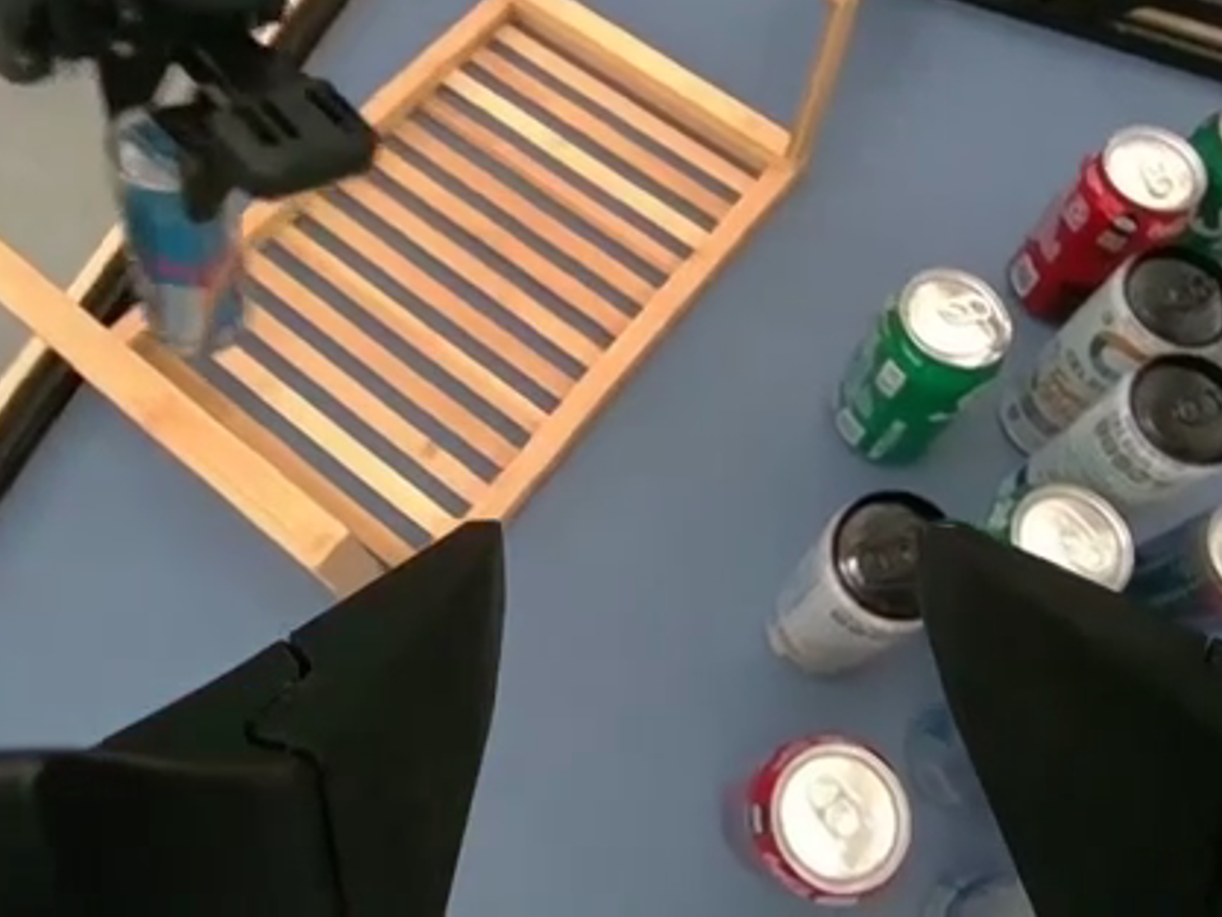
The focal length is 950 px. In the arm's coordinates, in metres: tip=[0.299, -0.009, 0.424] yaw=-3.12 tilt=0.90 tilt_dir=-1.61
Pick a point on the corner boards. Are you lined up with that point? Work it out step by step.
Corner boards: at (121, 373)
Going straight down, the gripper lands at: (579, 879)
Offset right in the picture: about -0.197 m
Offset up in the picture: about 0.168 m
Picture right, in the arm's axes = (cos(yaw), sin(yaw)) = (cos(-3.12), sin(-3.12)) = (-1.000, -0.022)
Picture up, in the arm's axes = (-sin(yaw), cos(yaw)) = (0.022, -1.000)
Move = offset right * picture right + offset up * picture up = -0.197 * (-1.000, -0.022) + 0.168 * (0.022, -1.000) = (0.201, -0.164) m
Goal = tip + move = (0.299, -0.009) + (0.201, -0.164) = (0.500, -0.173) m
Distance to move = sqrt(0.201^2 + (-0.164)^2) = 0.259 m
Lined up (within 0.02 m)? 0.259 >= 0.02, so no
